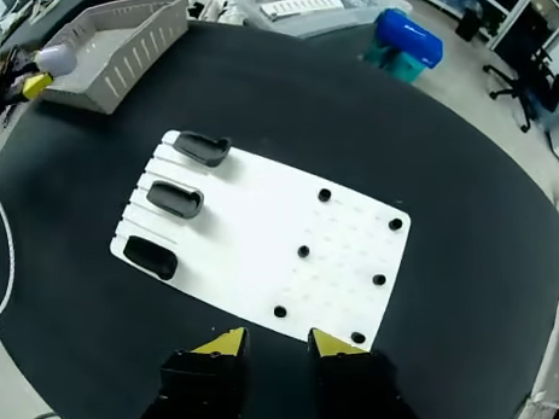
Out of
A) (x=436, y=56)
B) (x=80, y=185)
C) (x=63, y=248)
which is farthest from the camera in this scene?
(x=436, y=56)

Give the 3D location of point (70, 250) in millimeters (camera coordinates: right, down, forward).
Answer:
(-270, 45, 245)

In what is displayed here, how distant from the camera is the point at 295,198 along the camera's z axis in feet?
0.836

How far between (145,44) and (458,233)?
0.504m

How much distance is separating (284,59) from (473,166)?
311mm

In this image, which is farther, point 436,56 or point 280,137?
point 436,56

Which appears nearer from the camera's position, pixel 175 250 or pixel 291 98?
pixel 175 250

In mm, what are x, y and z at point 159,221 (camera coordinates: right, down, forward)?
(-126, 11, 247)

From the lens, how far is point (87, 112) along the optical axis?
1.011ft

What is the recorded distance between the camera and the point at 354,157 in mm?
279

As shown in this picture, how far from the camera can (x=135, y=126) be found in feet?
0.966

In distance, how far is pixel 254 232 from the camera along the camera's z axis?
0.803 ft

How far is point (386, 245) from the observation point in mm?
242

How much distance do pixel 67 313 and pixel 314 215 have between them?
333 mm

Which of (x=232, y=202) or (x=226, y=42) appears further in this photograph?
(x=226, y=42)

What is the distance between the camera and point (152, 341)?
0.219 meters

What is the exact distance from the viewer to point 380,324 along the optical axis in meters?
0.227

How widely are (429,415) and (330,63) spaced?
0.493 m

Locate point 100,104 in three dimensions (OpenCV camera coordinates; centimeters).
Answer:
(-24.9, -15.5, 27.2)

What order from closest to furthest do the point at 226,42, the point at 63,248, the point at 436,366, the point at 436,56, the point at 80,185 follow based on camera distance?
the point at 436,366, the point at 63,248, the point at 80,185, the point at 226,42, the point at 436,56

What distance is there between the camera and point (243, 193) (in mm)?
256

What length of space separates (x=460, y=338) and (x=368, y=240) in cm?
17.7

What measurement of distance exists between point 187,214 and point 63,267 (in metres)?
0.212
